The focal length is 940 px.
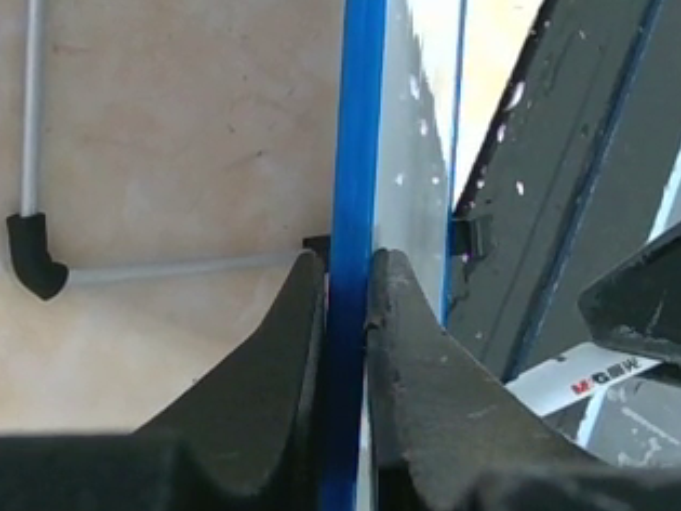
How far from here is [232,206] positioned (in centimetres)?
31.1

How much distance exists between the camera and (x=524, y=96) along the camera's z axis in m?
0.40

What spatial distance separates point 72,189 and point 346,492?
0.18 m

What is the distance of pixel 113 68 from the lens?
0.28 meters

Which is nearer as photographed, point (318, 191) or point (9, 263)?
point (9, 263)

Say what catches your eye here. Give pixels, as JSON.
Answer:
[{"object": "grey wire stand", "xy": [35, 27]}]

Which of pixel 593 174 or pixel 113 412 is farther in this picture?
pixel 593 174

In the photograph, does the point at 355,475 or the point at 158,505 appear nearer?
the point at 158,505

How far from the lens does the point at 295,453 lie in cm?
7.7

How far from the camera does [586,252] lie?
43.0 cm

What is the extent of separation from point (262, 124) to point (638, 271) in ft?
0.51

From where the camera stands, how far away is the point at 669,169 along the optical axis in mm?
462

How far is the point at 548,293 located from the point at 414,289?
30.2 cm

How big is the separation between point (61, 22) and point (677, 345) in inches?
7.42

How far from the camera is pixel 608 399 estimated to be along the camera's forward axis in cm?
45.0

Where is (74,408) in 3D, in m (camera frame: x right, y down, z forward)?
(-0.080, 0.045, 0.287)

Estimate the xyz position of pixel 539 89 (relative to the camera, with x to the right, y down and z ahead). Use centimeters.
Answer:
(8.6, -7.2, 40.1)

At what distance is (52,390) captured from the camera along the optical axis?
282mm
